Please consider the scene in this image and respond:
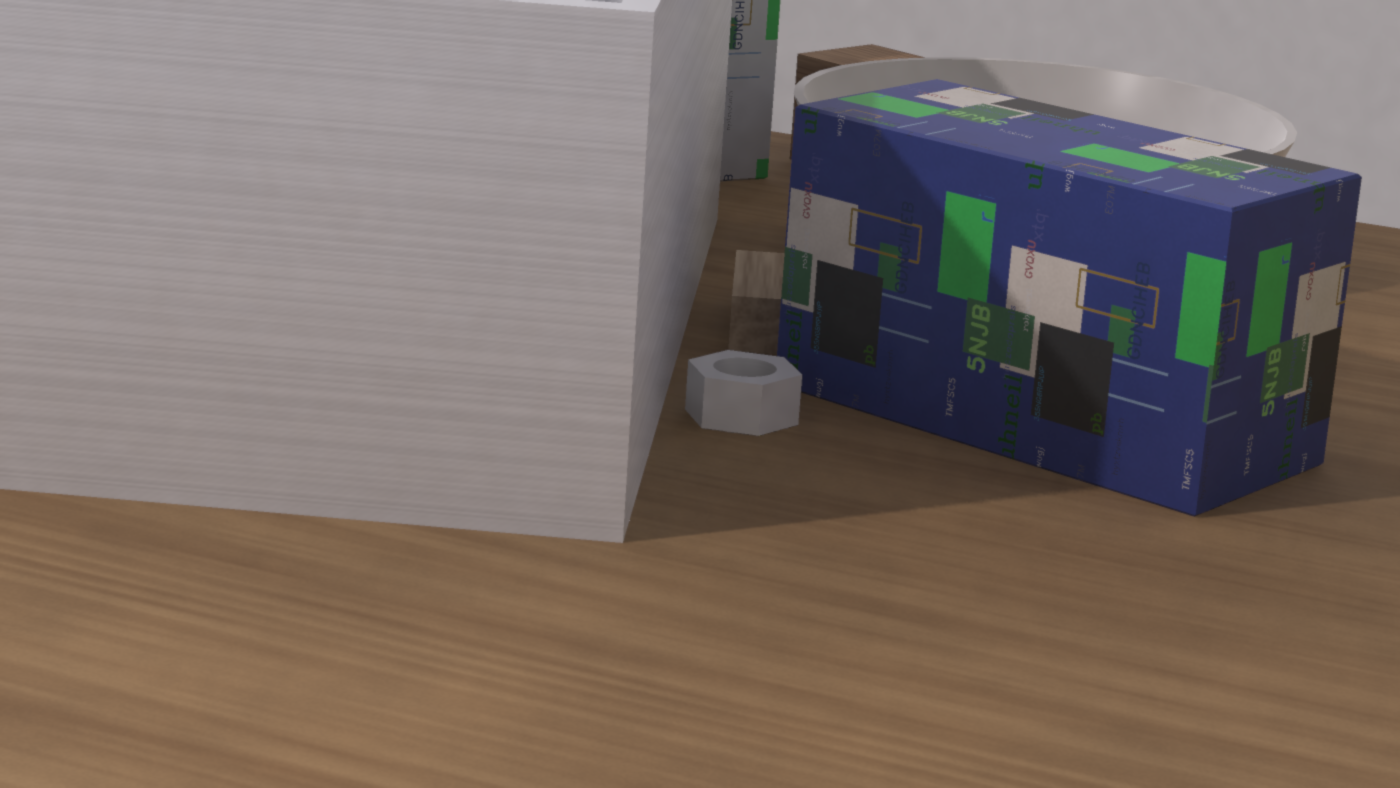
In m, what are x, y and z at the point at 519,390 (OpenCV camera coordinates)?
(-0.040, -0.001, 0.659)

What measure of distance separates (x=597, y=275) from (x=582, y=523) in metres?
0.058

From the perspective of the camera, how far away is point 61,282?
0.660 meters

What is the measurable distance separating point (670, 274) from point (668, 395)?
1.47 inches

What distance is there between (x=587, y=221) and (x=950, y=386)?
0.457ft

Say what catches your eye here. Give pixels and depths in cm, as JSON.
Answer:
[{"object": "box", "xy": [1068, 288], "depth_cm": 72.0}]

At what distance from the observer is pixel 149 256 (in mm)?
656

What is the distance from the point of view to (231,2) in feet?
2.093

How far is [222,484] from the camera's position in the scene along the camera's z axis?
67.1cm

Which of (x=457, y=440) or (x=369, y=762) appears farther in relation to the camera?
(x=457, y=440)

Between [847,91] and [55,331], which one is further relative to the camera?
[847,91]

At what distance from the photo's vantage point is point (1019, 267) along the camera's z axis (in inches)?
28.67

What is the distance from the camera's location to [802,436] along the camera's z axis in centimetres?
74.9

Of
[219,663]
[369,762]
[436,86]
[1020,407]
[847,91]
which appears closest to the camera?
[369,762]

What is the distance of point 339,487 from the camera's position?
0.669 metres

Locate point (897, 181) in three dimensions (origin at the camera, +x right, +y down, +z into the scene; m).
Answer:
(0.050, -0.053, 0.748)

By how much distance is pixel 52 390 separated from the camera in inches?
26.28

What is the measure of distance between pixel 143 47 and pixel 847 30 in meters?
3.348
